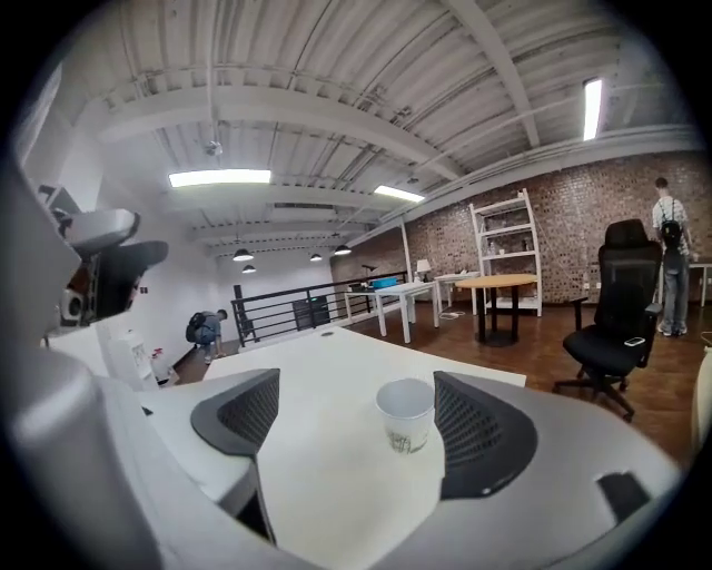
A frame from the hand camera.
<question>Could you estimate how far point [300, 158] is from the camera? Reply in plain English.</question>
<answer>That's 2.2 m.</answer>
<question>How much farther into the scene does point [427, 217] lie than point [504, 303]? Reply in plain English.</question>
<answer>That's about 1.5 m.</answer>
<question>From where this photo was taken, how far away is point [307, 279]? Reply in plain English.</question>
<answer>Point [307, 279] sits about 6.3 m away.</answer>
